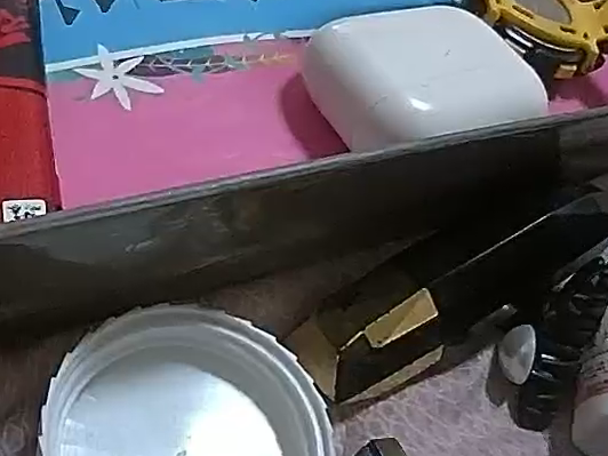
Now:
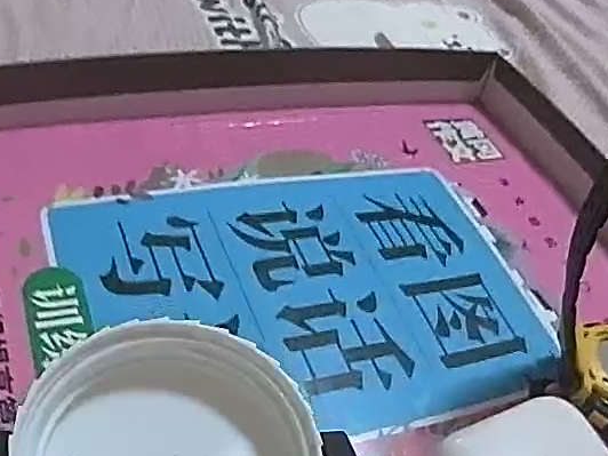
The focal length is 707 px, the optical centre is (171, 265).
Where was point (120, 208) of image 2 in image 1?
out of view
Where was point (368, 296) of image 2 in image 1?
out of view
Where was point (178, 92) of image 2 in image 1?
out of view
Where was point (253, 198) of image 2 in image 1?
out of view
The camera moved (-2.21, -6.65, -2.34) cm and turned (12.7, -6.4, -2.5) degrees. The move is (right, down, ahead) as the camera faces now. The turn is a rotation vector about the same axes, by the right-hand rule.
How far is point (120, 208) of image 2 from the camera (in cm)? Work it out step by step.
Same point in image 1: out of view, so can't triangulate
Depth ≈ 25.6 cm
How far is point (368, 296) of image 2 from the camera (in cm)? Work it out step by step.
Same point in image 1: out of view, so can't triangulate
Depth ≈ 23.5 cm
